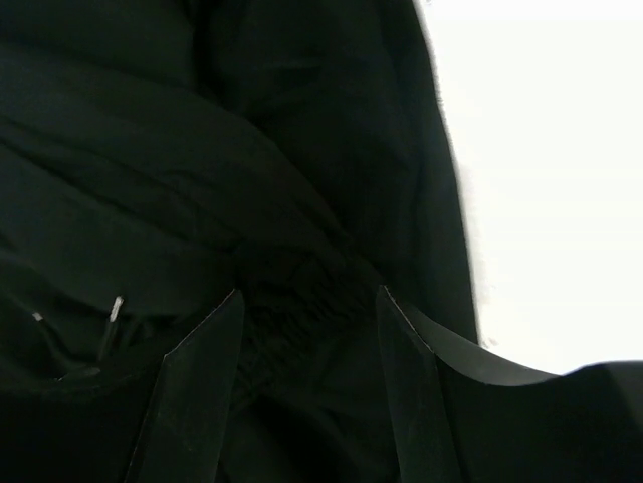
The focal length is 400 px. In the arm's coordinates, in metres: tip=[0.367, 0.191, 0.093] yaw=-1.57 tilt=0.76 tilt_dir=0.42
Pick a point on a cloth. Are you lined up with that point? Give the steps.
Cloth: pixel (302, 292)
Going straight down, the gripper lands at: (335, 276)
Offset right in the image ≈ -0.014 m
Offset up in the image ≈ -0.007 m
Image right, in the arm's axes = (cos(yaw), sin(yaw)) = (cos(-1.57), sin(-1.57)) = (0.001, -1.000)
Image up, in the arm's axes = (-sin(yaw), cos(yaw)) = (1.000, 0.001)
Move = offset right × image right + offset up × image up = -0.014 × (0.001, -1.000) + (-0.007) × (1.000, 0.001) = (-0.007, 0.014) m
New position = tip + move = (0.367, 0.191) + (-0.007, 0.014) = (0.360, 0.205) m
Distance to move = √((-0.007)² + 0.014²) = 0.016 m
Lined up (within 0.02 m)? 0.016 < 0.02, so yes
